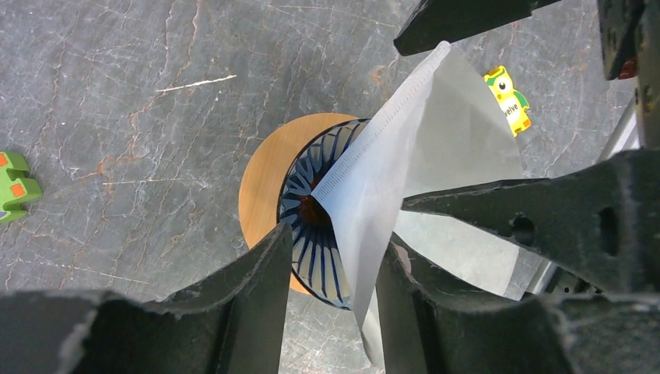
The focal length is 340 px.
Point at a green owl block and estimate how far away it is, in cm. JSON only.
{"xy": [19, 187], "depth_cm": 24.8}
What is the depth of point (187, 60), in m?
0.29
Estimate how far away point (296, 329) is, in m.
0.31
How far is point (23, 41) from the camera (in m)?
0.27
